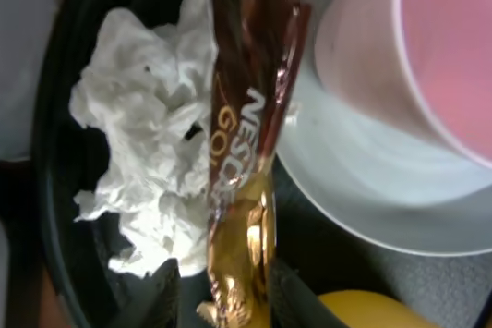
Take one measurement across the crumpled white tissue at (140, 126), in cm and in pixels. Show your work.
Actual size ≈ 10.8 cm
Opposite edges: (133, 273), (145, 27)
Apparent size = √((145 - 133)² + (273 - 27)²) = 246 px
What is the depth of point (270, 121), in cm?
8.8
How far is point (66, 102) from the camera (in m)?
0.129
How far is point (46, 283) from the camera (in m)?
0.161
